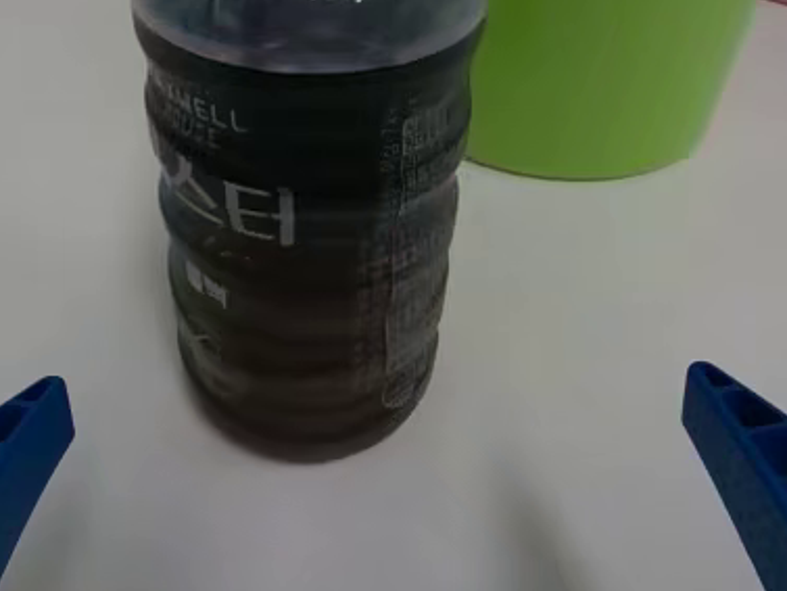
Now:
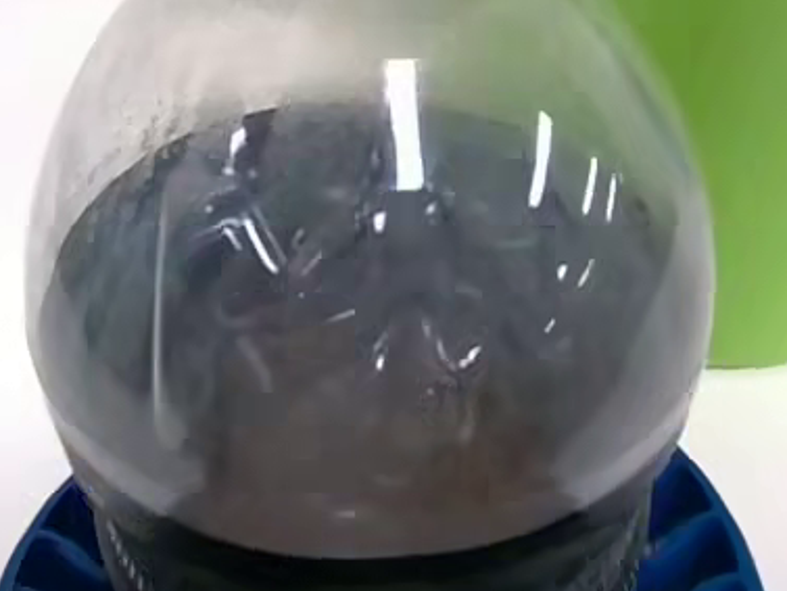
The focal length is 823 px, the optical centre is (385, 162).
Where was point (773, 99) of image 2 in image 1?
out of view
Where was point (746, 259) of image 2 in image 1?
[589, 84]
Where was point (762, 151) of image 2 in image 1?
out of view
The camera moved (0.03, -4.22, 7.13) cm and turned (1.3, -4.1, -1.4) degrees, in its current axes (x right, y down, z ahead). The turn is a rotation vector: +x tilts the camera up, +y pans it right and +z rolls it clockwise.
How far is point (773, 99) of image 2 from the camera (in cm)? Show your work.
Same point in image 1: out of view, so can't triangulate
Depth by eye ≈ 17.3 cm
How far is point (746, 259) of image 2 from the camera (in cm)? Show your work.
Same point in image 1: (589, 84)
Lens distortion: small
With the camera's turn undone = (589, 84) rotated by (-1.3, 4.1, 1.4) degrees = (654, 107)
Disparity in y = 107 − 259 = -152 px
Pixels from centre = 107 − 162 = -55 px
Depth = (focal length × move down − pixels from centre × move ahead) ÷ disparity = (823 × (-4.22) − (-55) × 7.13) ÷ (-152) = (-3473.06 − (-392.15)) ÷ (-152) = -3080.91 ÷ (-152) = 20.3 cm
